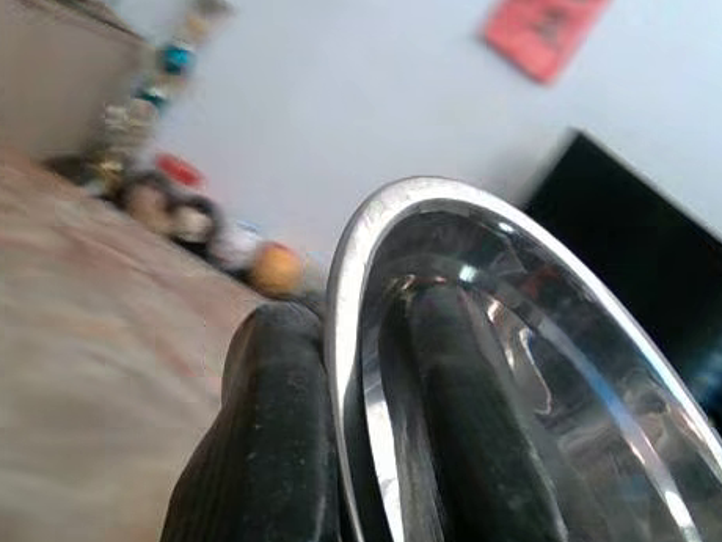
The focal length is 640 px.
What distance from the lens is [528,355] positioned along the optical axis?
0.18 meters

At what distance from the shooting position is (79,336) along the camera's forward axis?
42.5 centimetres

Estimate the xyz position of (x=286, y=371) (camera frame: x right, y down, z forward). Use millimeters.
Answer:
(-9, 12, 73)

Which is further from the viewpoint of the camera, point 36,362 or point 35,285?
point 35,285

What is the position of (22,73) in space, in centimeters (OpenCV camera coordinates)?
(-44.4, -26.0, 81.0)

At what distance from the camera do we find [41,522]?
0.26 m

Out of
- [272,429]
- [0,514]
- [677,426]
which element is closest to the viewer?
[272,429]

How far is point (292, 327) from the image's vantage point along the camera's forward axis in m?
0.08

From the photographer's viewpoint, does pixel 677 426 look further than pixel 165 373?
No

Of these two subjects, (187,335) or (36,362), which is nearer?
(36,362)

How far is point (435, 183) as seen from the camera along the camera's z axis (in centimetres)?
14.1

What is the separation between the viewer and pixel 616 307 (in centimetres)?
18.3

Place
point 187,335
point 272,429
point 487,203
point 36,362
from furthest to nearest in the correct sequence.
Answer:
point 187,335
point 36,362
point 487,203
point 272,429

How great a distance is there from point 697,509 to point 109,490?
0.26 meters

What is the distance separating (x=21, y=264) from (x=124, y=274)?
11.5 cm

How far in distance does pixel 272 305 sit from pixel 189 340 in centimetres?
46.0

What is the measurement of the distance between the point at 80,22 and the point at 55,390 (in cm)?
72.8

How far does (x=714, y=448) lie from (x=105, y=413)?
311mm

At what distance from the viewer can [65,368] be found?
38.1 centimetres

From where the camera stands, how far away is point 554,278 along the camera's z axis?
0.583 feet

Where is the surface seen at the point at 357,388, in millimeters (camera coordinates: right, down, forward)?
(-1, 15, 78)

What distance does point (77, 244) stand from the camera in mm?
573
